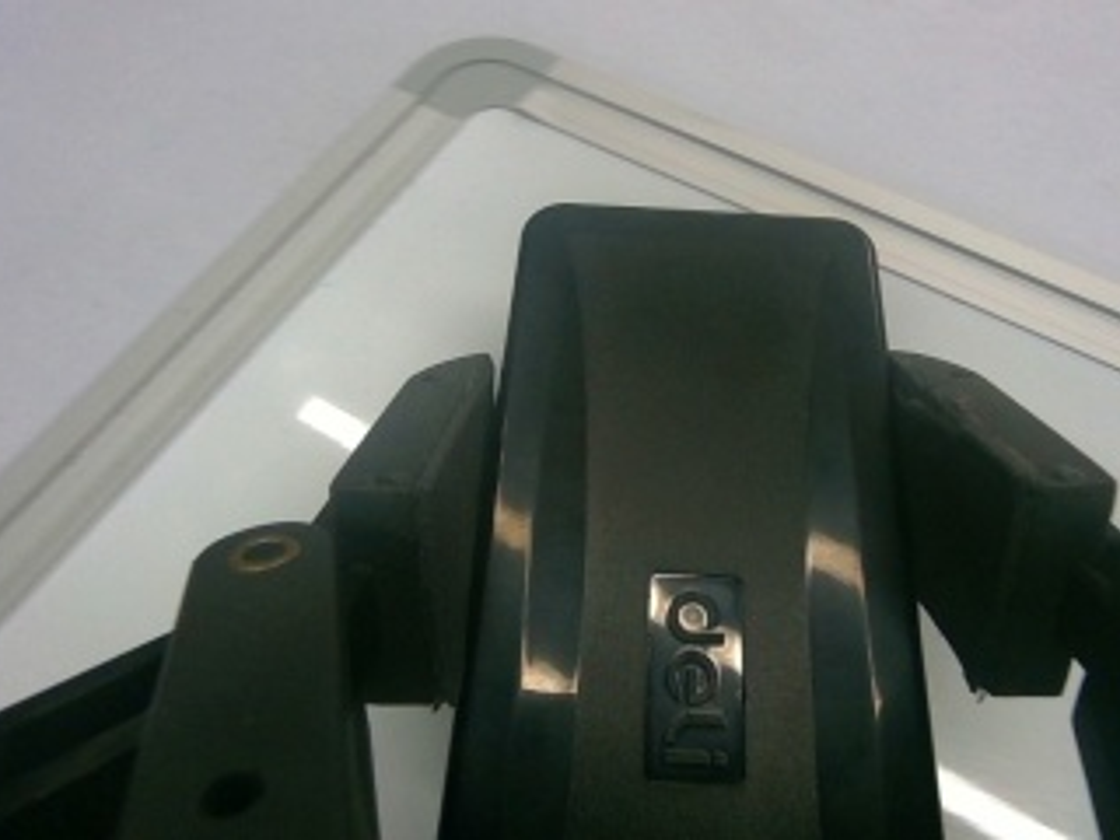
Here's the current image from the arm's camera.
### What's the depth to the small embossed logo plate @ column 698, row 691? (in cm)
roughly 7.3 centimetres

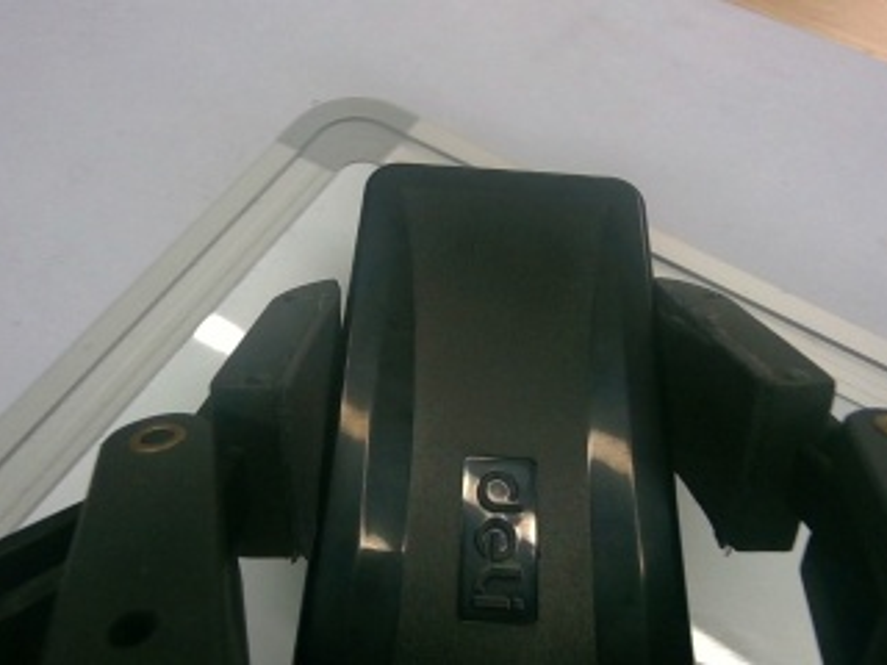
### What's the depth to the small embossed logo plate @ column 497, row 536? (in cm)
roughly 7.4 centimetres

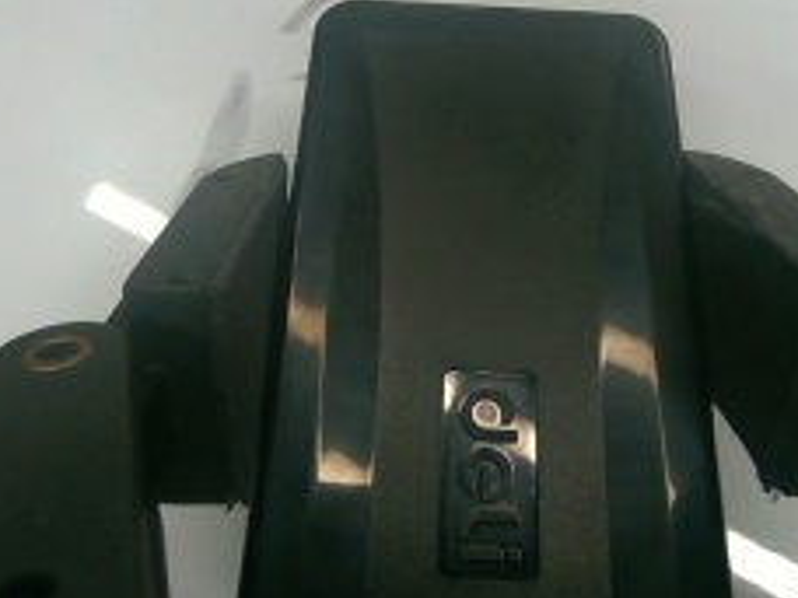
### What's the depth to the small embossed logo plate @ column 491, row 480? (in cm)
roughly 7.3 centimetres

